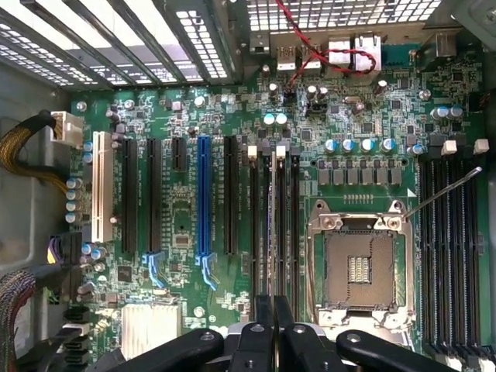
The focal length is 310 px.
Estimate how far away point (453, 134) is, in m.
0.224
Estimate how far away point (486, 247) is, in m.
0.218
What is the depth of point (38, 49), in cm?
18.4
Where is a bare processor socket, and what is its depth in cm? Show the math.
Pixel: (361, 266)
Edge pixels: (307, 271), (413, 271)
Apparent size = 413 - 307 = 106 px
Actual size ~ 7.8 cm
Distance from the camera = focal length * actual size / apparent size = 310 * 7.8 / 106 = 22.8 cm
